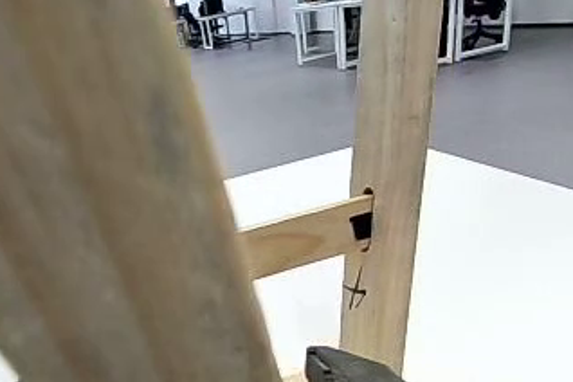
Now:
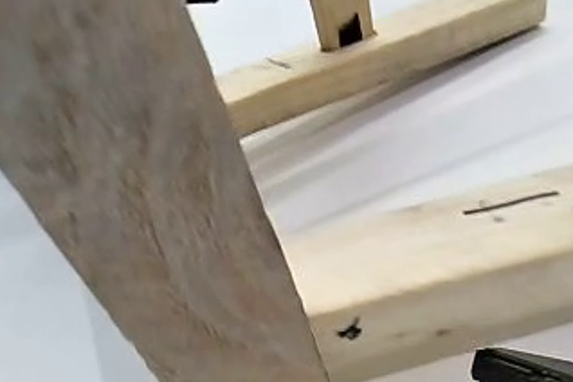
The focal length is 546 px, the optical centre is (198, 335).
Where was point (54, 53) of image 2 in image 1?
moved
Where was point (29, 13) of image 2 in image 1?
moved
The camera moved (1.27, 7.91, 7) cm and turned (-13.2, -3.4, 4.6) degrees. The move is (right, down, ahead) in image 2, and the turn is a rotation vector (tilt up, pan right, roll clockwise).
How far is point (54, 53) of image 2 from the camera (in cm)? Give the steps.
Match in image 1: it moved, so can't triangulate
Estimated depth ≈ 5.5 cm
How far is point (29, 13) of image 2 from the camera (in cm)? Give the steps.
Match in image 1: it moved, so can't triangulate
Estimated depth ≈ 5.3 cm
